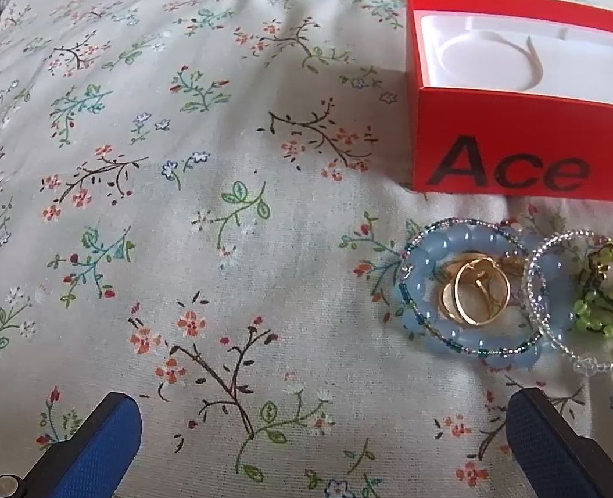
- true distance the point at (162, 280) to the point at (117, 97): 140 millimetres
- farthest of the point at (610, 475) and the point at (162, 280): the point at (162, 280)
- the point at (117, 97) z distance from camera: 236 millimetres
